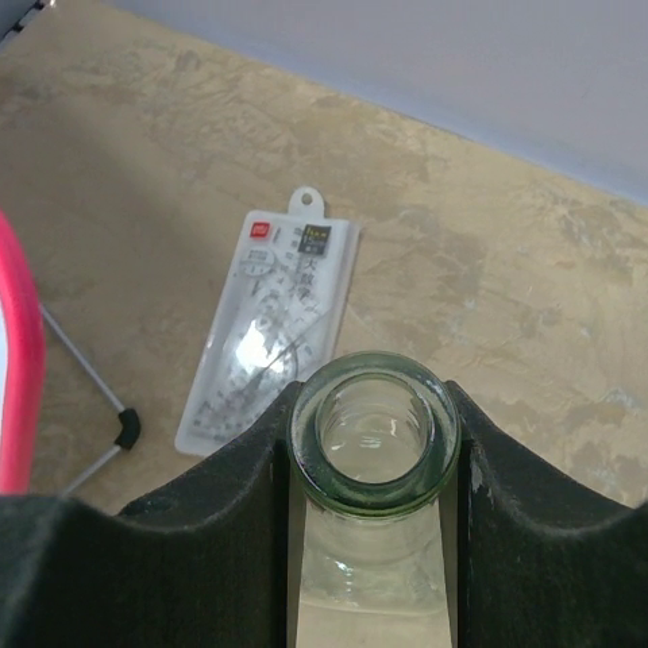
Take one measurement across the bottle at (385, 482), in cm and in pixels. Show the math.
True span ≈ 2.7 cm
Edges: (300, 477), (443, 487)
Span in the image = √((443 − 300)² + (487 − 477)²) = 143 px
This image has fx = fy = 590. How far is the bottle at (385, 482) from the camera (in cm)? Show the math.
Depth = focal length × true span / span in the image = 590 × 2.7 / 143 = 11.1 cm
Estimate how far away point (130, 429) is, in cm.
35.9
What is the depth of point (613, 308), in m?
0.39
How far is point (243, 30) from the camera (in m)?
0.46
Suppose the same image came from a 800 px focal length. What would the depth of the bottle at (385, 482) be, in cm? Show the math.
Depth = focal length × true span / span in the image = 800 × 2.7 / 143 = 15.1 cm
